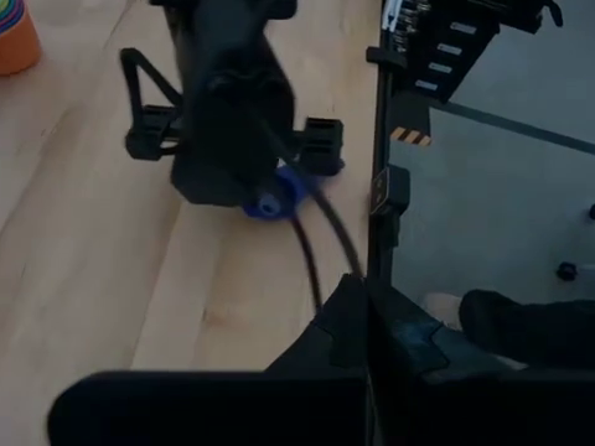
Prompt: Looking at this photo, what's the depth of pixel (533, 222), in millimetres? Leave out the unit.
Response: 1597

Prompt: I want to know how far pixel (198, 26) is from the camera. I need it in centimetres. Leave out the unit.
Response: 22.7

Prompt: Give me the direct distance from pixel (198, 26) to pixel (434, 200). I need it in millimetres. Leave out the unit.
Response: 1461

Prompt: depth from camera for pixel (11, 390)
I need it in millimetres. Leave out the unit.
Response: 322

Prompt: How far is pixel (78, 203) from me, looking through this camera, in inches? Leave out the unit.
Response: 15.6

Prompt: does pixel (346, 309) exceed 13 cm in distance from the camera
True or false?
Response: False

